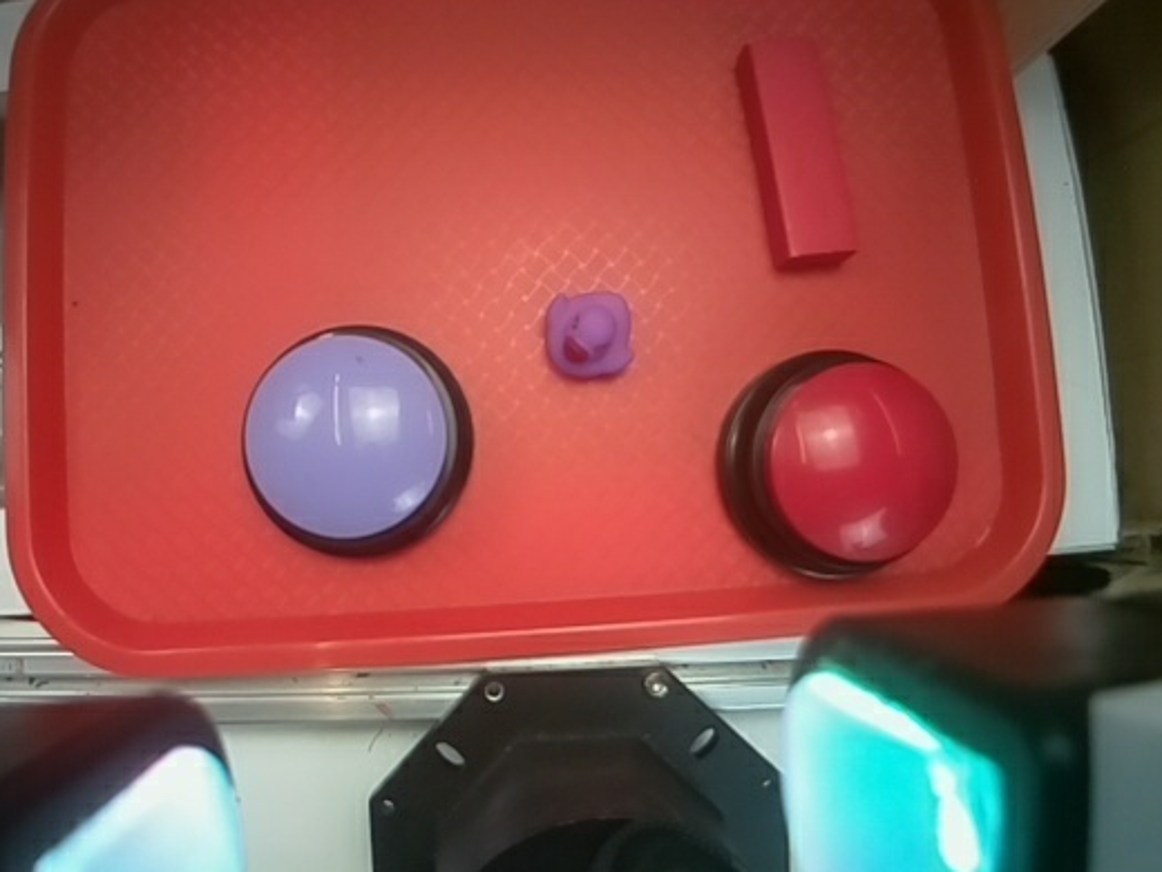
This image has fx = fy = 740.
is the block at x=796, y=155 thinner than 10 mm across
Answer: No.
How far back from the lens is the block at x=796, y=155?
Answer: Roughly 285 mm.
